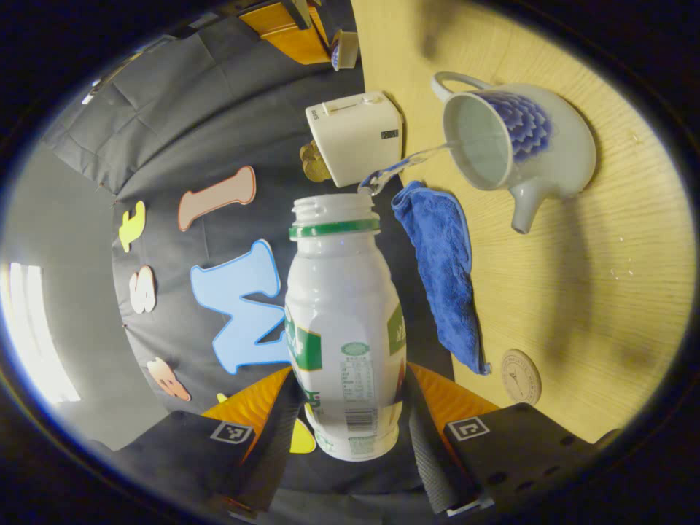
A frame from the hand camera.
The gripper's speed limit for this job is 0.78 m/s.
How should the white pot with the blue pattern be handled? Gently, by its handle, without tipping it
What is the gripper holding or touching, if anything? It is holding a white plastic bottle with green markings.
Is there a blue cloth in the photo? Yes, a blue cloth is lying on the surface.
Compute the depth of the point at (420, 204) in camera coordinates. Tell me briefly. I'd say 393 millimetres.
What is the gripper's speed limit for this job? 0.78 m/s
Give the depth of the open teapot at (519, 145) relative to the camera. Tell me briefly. Estimated at 72 millimetres.
